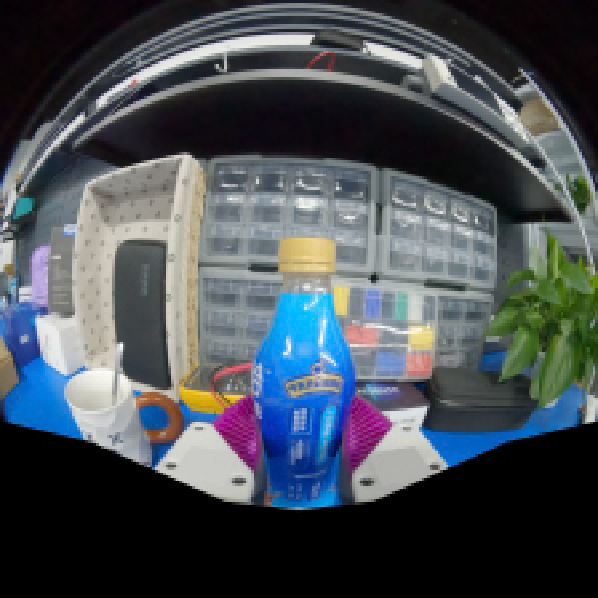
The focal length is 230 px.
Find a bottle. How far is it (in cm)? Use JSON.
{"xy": [303, 369], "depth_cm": 9.4}
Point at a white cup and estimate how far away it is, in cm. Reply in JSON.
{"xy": [129, 431], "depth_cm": 13.2}
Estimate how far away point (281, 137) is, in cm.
35.9
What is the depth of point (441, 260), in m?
0.35
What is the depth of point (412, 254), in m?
0.35
